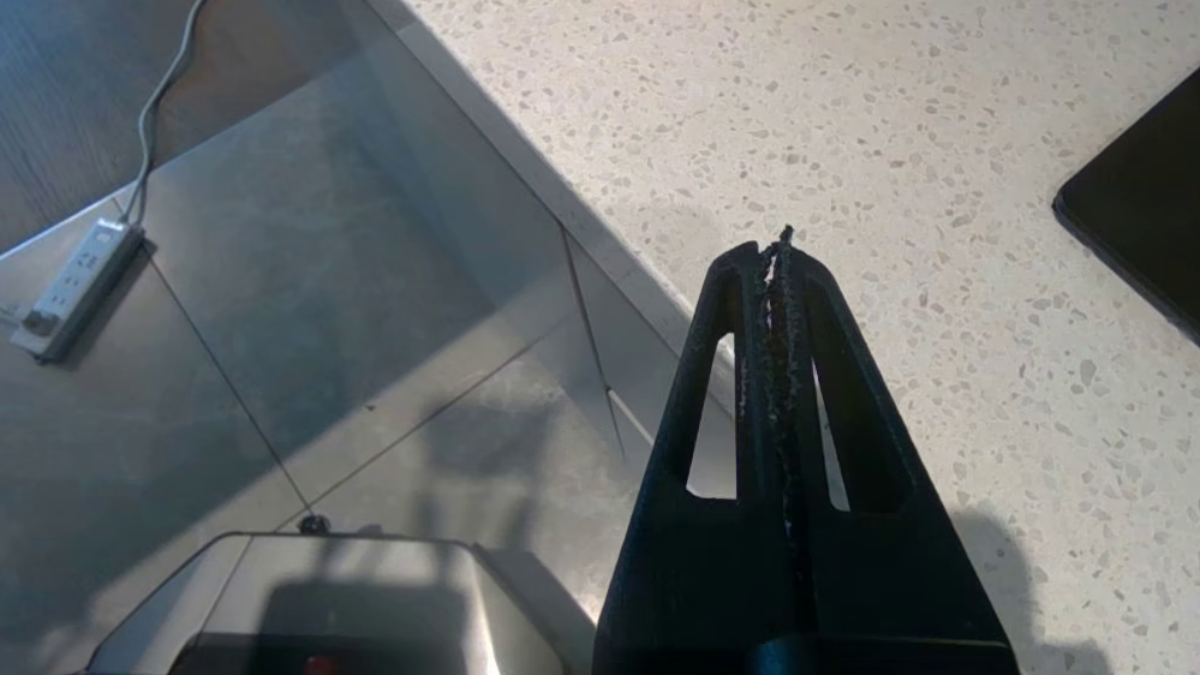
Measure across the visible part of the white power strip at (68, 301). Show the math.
Actual size ≈ 20.0 cm
Opposite edges: (32, 352), (124, 223)
Size in pixels = √((124 - 32)² + (352 - 223)²) = 158 px
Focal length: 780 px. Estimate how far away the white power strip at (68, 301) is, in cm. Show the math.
Depth = focal length × actual size / size in pixels = 780 × 20.0 / 158 = 98.7 cm
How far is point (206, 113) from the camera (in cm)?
117.4
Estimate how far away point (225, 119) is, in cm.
117.1
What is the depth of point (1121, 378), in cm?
21.1
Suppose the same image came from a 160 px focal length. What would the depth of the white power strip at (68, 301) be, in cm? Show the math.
Depth = focal length × actual size / size in pixels = 160 × 20.0 / 158 = 20.3 cm
